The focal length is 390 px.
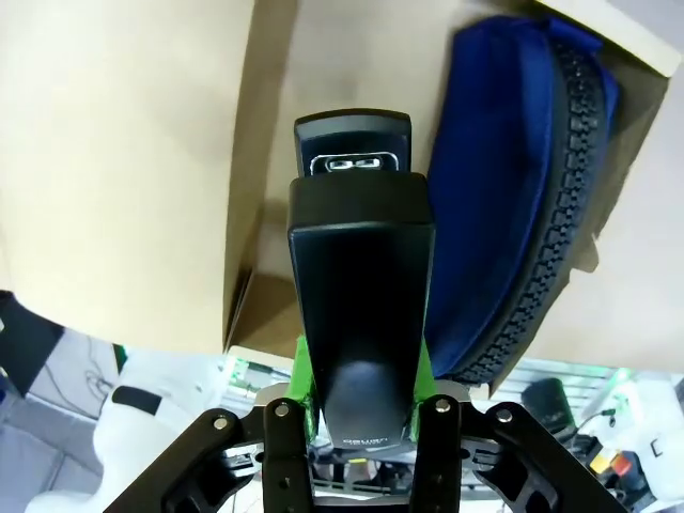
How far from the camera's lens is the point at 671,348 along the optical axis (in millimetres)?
331

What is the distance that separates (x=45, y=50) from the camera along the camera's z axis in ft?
0.407

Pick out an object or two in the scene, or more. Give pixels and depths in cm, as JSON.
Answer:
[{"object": "slim black stapler", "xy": [362, 322], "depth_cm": 9.9}]

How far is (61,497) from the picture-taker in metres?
0.265

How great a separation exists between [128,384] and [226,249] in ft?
0.915

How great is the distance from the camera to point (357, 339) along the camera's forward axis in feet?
0.335

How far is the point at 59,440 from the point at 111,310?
317.9 cm

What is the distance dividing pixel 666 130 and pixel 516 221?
0.185m

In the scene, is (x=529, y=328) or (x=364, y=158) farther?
(x=529, y=328)

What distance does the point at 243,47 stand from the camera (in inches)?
5.04

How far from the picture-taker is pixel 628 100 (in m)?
0.135

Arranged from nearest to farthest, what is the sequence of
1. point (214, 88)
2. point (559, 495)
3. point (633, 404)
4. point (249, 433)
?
point (559, 495), point (249, 433), point (214, 88), point (633, 404)

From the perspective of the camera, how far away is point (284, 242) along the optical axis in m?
0.278

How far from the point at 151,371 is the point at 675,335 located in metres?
0.588

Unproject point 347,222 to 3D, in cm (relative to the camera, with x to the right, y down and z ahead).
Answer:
(0.1, -0.9, 8.4)

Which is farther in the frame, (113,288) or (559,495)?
(113,288)

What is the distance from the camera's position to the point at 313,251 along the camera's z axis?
0.285ft

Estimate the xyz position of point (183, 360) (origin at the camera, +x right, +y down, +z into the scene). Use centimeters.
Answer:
(-18.2, 10.8, 41.1)
